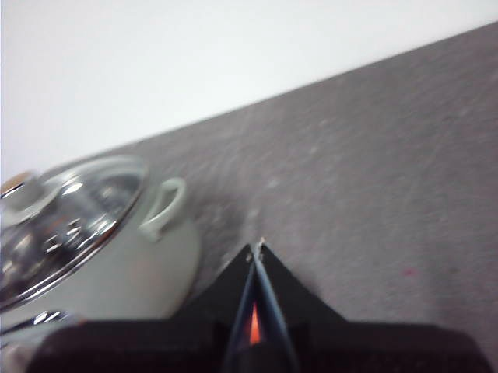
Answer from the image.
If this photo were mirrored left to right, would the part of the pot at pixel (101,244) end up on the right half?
Yes

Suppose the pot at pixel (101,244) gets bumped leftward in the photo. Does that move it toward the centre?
No

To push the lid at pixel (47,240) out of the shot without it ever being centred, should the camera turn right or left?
Right

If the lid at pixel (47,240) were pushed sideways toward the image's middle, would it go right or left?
Right

